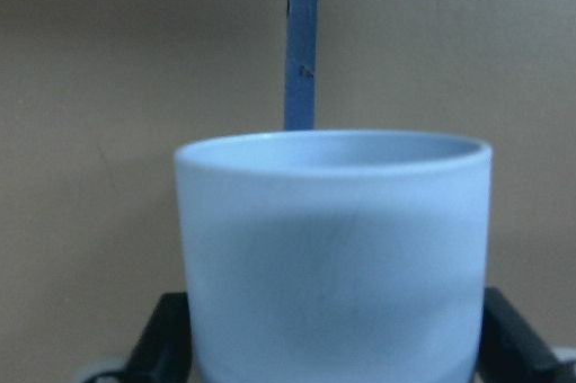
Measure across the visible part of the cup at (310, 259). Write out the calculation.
True size ≈ 7.5 cm
Edge pixels: (185, 259), (485, 259)
Size in the image = 485 - 185 = 300 px
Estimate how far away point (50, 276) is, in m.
0.163
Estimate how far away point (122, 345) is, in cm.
16.9
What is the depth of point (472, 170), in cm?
14.3
